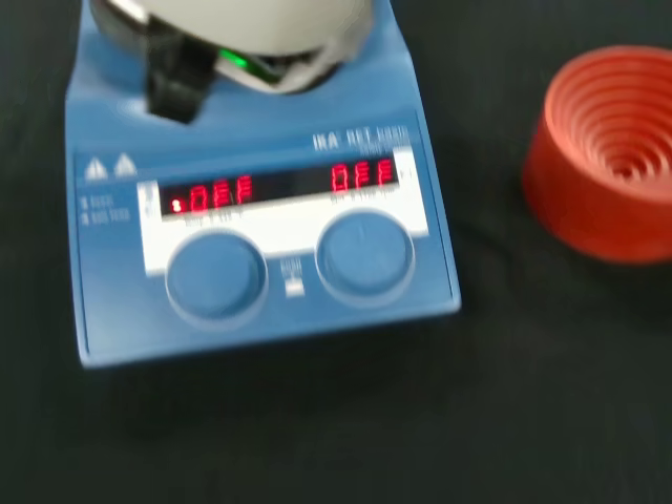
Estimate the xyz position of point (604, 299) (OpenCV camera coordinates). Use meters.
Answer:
(0.123, 0.022, 0.300)

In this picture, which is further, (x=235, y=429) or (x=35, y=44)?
(x=35, y=44)

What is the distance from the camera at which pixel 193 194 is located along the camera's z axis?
0.274 metres

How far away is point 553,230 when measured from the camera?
1.041 feet

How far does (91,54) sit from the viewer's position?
30.8 centimetres

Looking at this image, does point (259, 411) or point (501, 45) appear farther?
point (501, 45)

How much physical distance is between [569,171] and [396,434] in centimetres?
13.8

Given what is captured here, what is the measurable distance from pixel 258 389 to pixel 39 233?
0.138 m

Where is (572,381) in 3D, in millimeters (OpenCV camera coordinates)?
(101, 56, 279)

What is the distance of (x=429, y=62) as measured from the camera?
38.3 centimetres

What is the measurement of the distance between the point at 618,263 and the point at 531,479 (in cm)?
11.6

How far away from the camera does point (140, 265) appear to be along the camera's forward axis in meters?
0.262

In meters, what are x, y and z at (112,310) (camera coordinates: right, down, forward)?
(-0.090, 0.023, 0.255)

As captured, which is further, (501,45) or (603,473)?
(501,45)

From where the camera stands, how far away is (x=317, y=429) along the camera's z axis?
268 millimetres

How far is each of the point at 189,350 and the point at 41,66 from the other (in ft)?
0.736

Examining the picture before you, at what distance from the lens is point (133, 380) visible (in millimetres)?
278

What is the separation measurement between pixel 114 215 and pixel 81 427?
0.089 metres

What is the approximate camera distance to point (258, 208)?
0.893 feet

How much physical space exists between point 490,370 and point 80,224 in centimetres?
18.5

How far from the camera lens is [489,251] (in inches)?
12.35
